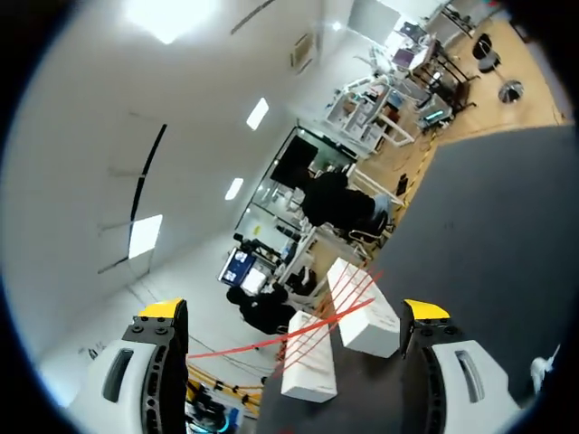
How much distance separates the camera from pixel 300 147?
2.111m

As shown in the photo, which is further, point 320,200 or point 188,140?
point 188,140

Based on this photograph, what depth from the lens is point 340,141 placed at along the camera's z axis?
4.654 metres

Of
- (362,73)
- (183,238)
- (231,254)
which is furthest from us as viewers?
(362,73)

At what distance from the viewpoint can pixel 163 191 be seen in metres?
2.112

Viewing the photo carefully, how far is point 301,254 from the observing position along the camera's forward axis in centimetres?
205.0

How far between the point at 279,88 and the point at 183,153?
253.1cm

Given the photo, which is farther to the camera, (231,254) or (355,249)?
(231,254)

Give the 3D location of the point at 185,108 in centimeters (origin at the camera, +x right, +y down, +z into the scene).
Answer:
(-122.0, -126.1, 161.6)

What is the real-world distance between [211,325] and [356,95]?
13.392 ft

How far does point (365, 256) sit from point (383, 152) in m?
2.673

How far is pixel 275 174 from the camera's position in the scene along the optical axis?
7.404 feet

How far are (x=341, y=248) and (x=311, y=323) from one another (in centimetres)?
169.7

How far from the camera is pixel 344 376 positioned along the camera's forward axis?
0.317 meters

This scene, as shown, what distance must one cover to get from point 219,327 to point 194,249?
2.257 meters

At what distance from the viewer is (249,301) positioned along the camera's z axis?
183.7cm

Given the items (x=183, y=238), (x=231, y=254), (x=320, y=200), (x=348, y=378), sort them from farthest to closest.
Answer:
(x=183, y=238) > (x=231, y=254) > (x=320, y=200) > (x=348, y=378)

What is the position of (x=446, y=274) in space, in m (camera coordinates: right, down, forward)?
(0.270, 0.095, 0.250)

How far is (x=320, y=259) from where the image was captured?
153.98 inches

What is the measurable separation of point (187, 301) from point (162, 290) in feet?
1.576

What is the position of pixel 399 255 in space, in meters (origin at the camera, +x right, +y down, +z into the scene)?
(0.263, 0.086, 0.422)

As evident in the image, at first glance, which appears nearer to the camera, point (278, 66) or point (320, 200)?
point (320, 200)

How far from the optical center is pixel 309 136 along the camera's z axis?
5068 mm
